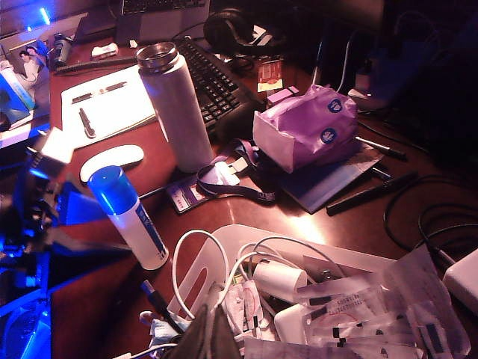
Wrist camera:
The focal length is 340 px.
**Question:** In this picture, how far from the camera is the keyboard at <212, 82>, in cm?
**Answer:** 72.0 centimeters

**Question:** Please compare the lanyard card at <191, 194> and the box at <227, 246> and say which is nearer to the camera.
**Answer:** The box

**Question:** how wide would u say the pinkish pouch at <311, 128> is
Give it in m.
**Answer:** 0.105 meters

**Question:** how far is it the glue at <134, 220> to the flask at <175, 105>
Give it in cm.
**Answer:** 18.1 centimeters

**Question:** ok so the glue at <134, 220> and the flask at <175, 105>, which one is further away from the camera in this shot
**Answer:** The flask

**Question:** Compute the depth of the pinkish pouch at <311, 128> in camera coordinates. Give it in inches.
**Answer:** 19.2 inches

